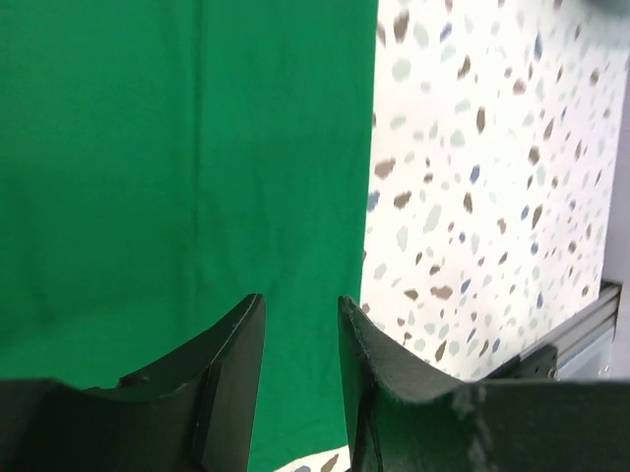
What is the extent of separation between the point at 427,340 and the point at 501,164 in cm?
17.6

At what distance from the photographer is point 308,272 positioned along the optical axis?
0.251 meters

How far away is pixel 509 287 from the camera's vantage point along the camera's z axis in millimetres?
405

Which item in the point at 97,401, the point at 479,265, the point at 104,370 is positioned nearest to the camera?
the point at 97,401

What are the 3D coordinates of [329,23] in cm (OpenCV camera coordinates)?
(0.5, -12.4, 21.9)

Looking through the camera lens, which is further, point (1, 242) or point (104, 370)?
point (104, 370)

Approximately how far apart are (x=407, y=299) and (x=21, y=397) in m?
0.302

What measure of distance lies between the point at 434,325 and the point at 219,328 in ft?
0.911

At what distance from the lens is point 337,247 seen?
0.259 m

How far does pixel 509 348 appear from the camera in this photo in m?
0.431

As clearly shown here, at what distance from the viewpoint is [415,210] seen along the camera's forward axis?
0.302 meters

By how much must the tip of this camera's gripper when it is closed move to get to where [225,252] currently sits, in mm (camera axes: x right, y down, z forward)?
(-45, -17, 67)

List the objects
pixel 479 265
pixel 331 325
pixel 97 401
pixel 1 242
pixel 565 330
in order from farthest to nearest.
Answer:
pixel 565 330 > pixel 479 265 > pixel 331 325 > pixel 1 242 > pixel 97 401

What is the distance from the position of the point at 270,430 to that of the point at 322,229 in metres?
0.140

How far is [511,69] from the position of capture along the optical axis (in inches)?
13.20

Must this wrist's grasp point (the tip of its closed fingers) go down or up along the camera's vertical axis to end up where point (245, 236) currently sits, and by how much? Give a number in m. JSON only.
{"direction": "up", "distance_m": 0.026}

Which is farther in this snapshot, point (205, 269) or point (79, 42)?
point (205, 269)

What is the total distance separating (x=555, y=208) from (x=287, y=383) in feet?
1.170

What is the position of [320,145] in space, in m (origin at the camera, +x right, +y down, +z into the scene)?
(-0.001, -0.058, 0.235)

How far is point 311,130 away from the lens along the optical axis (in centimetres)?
23.0

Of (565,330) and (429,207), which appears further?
(565,330)

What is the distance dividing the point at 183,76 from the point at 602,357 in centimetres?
70.2

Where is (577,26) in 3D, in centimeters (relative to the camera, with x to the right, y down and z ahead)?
(25.7, -21.4, 38.1)

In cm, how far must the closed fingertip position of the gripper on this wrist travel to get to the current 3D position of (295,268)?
9.7

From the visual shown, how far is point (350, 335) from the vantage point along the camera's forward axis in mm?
101

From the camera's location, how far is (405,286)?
0.312 m

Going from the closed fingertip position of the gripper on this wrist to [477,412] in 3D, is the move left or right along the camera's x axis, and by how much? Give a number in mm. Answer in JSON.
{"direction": "right", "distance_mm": 21}
